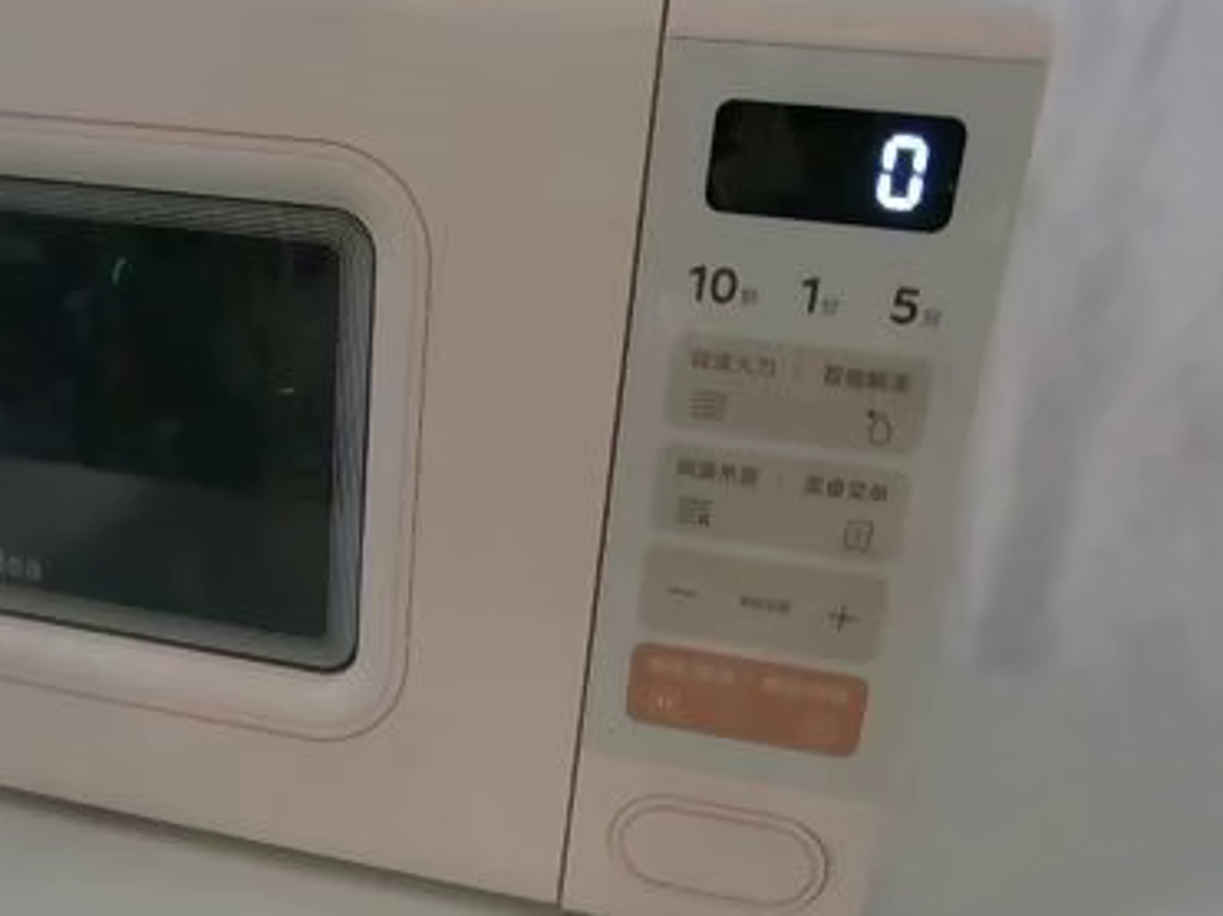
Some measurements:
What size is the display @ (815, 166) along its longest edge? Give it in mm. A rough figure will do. 53 mm
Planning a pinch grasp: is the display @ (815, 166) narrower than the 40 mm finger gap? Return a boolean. true
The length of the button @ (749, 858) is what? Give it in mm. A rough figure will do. 57 mm
